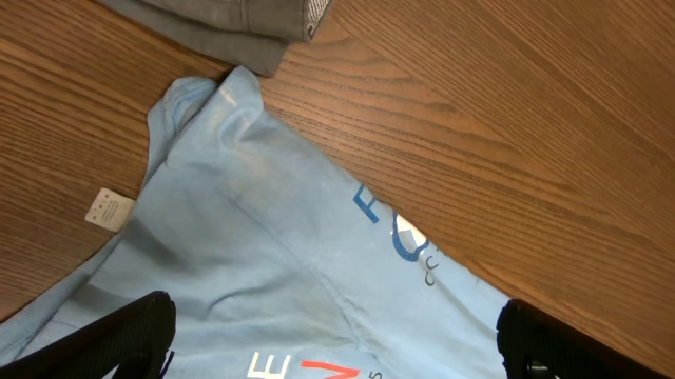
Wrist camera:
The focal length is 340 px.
[INFO] nearest to cam (the point at [459, 192]|the point at [187, 119]): The point at [187, 119].
[INFO] distance the point at [552, 263] to the point at [187, 119]: 40 centimeters.
[INFO] the point at [552, 263] depth beyond the point at [444, 245]: 5 centimeters.
[INFO] estimated depth of the point at [323, 145]: 28 centimeters.
[INFO] depth of the point at [242, 34]: 22 centimeters.
